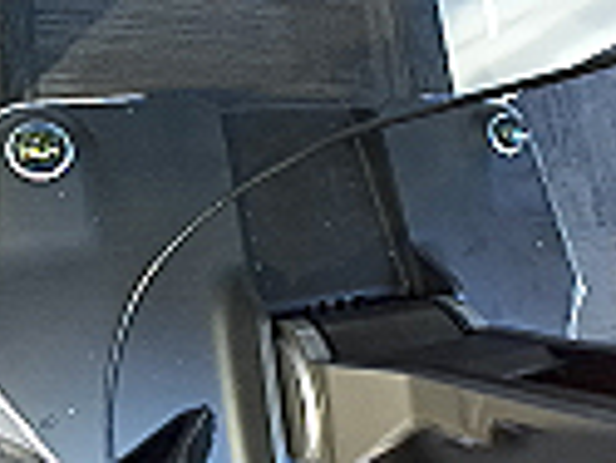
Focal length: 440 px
When point 229,253 and point 36,430 are compared by distance to the camera, the closer is point 36,430.
When point 229,421 and point 391,209 are compared by distance to the camera, the closer is point 229,421.
When point 574,357 and point 22,150 are compared by distance to the camera, the closer is point 574,357.
Point 421,27 and point 36,430 sit about nine hundred sixty millimetres from each other.
The distance between the lens and point 421,27 is nine hundred forty-nine millimetres.
The vector from point 391,209 to point 574,357 has a length of two hundred seventy-eight millimetres.
Point 229,421 and point 229,253 sit about one hundred fifty-four millimetres from each other.
